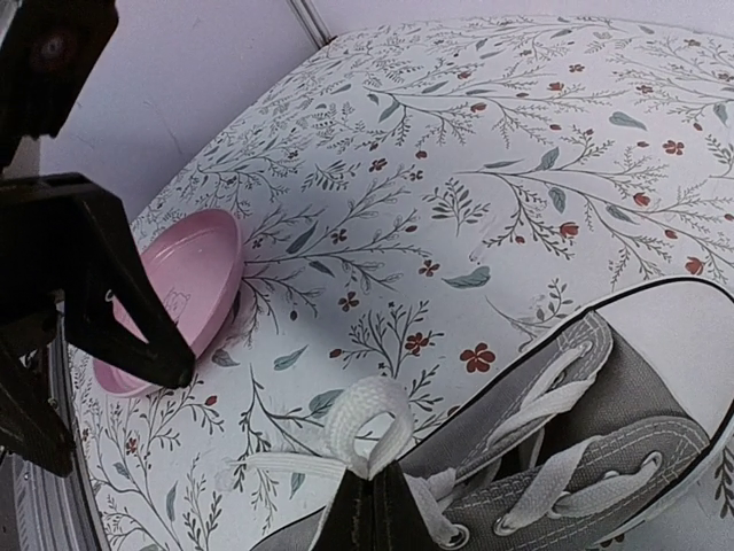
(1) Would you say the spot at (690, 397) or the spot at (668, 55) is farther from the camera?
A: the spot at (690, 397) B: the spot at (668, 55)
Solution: B
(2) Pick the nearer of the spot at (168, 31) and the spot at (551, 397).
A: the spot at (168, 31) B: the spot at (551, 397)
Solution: B
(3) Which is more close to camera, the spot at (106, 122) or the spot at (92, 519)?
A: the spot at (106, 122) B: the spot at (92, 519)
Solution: B
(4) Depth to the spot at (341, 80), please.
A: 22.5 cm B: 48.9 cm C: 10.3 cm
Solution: B
